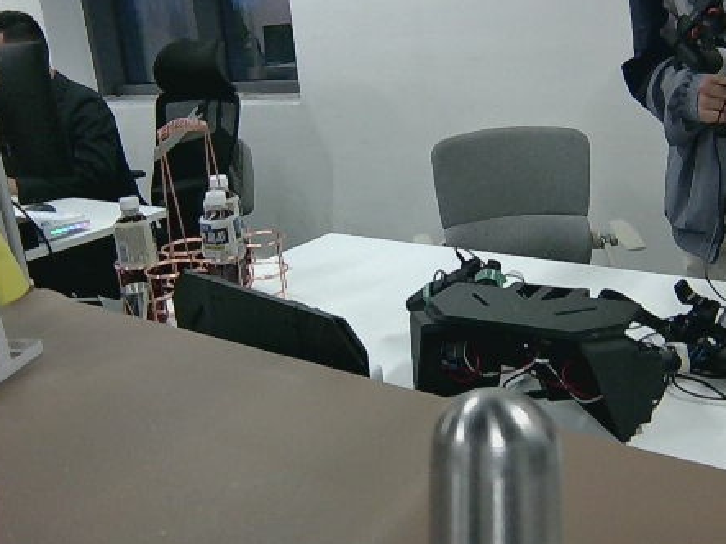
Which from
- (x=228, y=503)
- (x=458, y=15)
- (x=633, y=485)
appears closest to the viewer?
(x=633, y=485)

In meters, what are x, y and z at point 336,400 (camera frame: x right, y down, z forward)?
(-0.026, 0.128, 0.767)

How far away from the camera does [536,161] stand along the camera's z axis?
2023mm

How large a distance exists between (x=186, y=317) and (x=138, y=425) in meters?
0.33

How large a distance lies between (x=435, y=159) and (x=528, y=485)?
1.96 metres

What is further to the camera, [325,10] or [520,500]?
[325,10]

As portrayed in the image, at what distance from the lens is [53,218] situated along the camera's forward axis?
1893mm

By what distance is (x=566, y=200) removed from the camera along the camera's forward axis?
2043 millimetres

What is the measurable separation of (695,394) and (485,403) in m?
0.88

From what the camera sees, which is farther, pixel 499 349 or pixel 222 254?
pixel 222 254

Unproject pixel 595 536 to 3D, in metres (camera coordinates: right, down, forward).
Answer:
(0.164, 0.187, 0.530)

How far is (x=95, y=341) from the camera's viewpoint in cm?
98.5

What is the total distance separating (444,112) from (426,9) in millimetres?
366

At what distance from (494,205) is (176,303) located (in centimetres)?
116.5

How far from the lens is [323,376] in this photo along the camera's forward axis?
0.82 m

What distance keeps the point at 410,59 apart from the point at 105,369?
6.896 feet

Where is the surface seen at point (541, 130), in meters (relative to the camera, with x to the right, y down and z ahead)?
(0.485, -0.385, 2.016)

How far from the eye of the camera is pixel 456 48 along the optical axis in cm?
262.5

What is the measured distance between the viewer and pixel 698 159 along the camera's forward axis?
1.37 m

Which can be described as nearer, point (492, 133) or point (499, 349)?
point (499, 349)

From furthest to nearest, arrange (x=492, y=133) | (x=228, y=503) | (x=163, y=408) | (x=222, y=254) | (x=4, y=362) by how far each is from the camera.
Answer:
(x=492, y=133), (x=222, y=254), (x=4, y=362), (x=163, y=408), (x=228, y=503)

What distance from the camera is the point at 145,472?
26.90 inches

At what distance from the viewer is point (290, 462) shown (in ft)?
2.20
